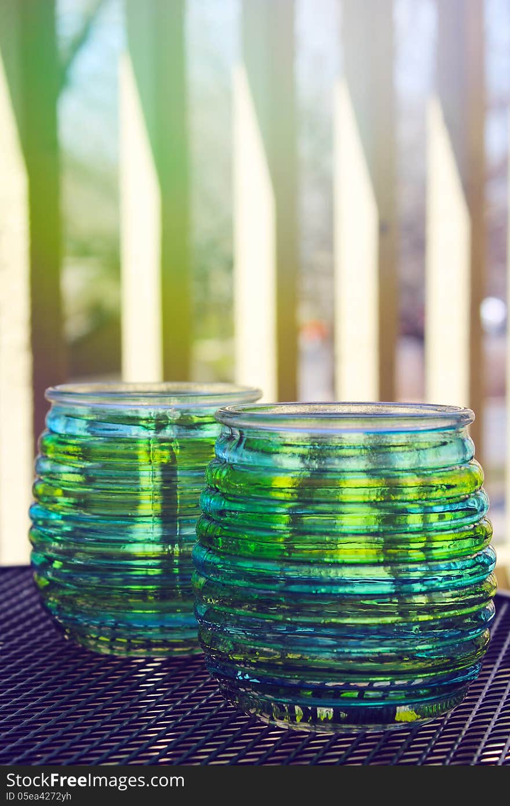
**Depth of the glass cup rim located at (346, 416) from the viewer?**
~0.440m

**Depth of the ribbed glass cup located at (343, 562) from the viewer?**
~0.398m

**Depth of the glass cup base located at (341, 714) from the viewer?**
~0.399m

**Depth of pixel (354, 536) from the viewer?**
~0.400m

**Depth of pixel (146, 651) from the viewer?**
~0.479m

